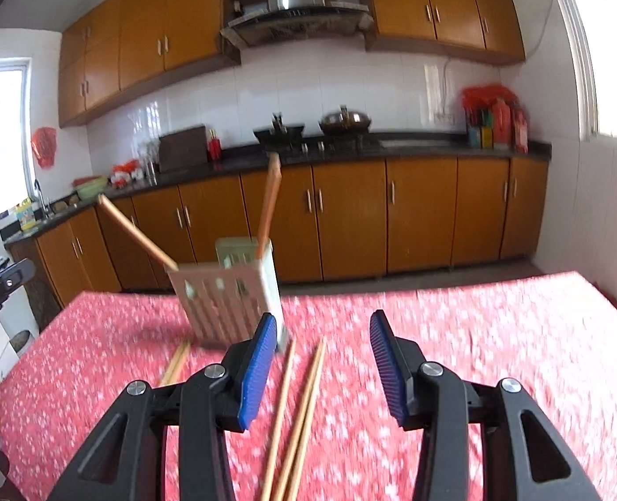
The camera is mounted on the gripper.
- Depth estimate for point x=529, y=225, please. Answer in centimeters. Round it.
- About 133 cm.
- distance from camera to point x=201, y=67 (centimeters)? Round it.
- Maybe 138 cm.
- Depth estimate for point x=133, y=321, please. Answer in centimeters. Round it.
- Close to 42 cm.
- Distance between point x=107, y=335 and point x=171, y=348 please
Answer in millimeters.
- Around 164 mm, point to point.
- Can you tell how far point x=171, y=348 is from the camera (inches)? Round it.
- About 14 in.
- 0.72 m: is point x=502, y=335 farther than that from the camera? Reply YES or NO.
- NO
